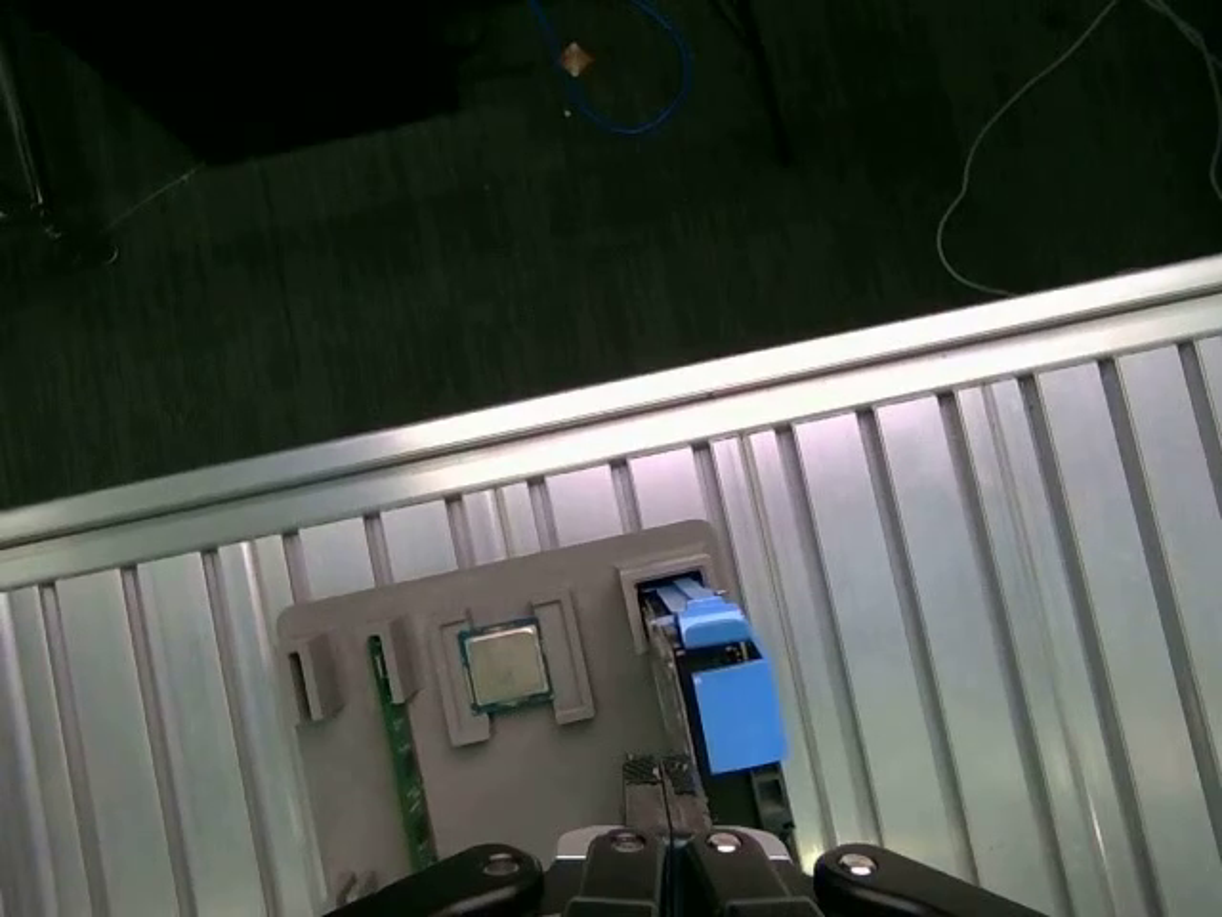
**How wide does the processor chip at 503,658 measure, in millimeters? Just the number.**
33

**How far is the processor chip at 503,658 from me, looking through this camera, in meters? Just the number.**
0.329

